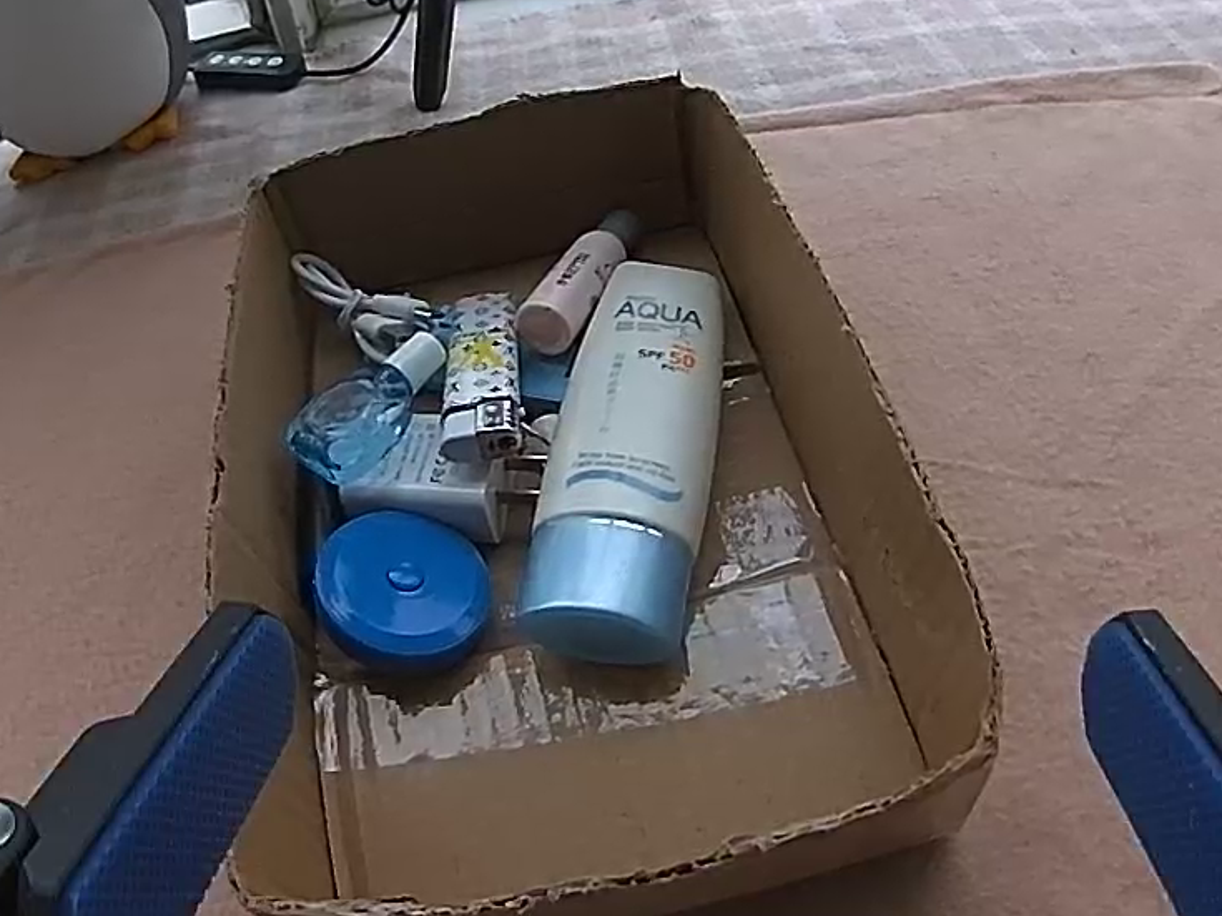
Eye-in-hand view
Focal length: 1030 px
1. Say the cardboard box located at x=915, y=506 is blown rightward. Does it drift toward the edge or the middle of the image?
the edge
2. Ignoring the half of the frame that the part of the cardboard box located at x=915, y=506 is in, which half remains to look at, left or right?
left
